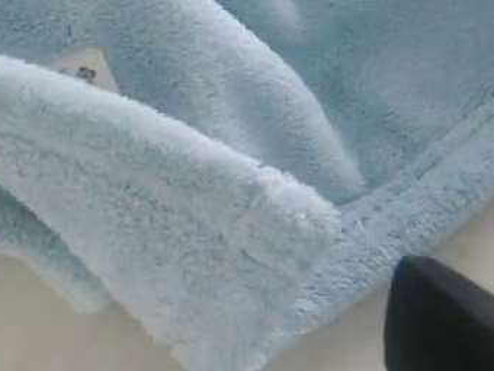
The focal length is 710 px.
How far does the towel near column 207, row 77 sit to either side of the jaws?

1.2 centimetres to the right.

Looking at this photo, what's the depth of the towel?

22.2 centimetres.

